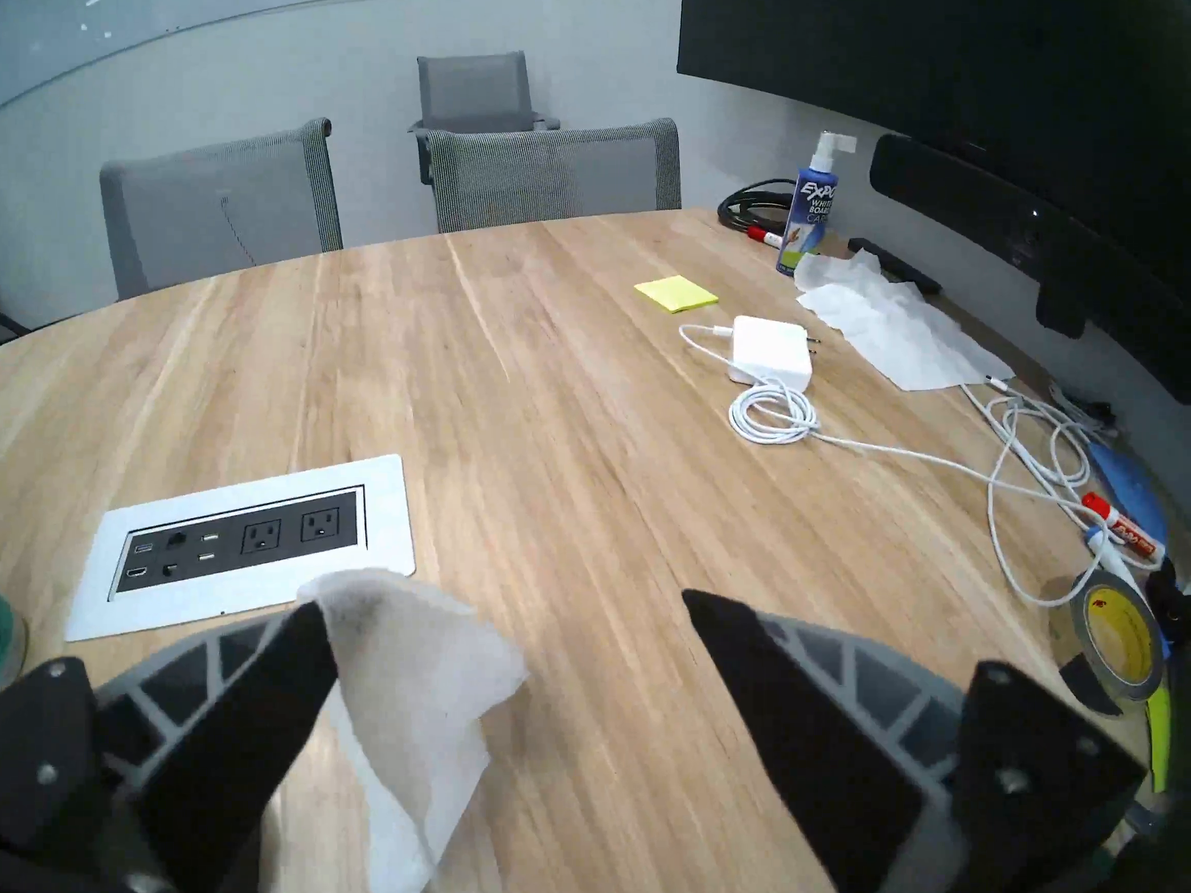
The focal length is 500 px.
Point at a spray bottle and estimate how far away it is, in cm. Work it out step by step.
Location: (815, 189)
Endpoints: (786, 274), (836, 134)
Apparent span = sqrt((836 - 786)^2 + (274 - 134)^2) = 149 px
Real span ≈ 18.9 cm
Distance = focal length * real span / apparent span = 500 * 18.9 / 149 = 63.4 cm
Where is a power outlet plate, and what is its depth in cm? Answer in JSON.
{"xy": [168, 560], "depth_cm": 32.8}
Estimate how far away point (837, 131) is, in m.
0.726
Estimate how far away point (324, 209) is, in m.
0.798
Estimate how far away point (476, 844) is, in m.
0.213
